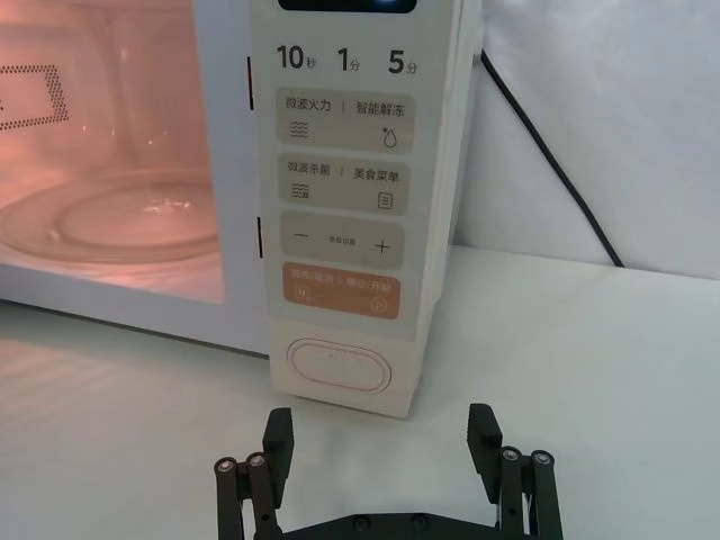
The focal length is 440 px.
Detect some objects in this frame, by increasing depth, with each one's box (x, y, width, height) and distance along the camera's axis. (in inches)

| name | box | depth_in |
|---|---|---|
| white microwave oven | [0, 0, 480, 368] | 7.8 |
| black power cord | [482, 51, 144, 217] | 16.4 |

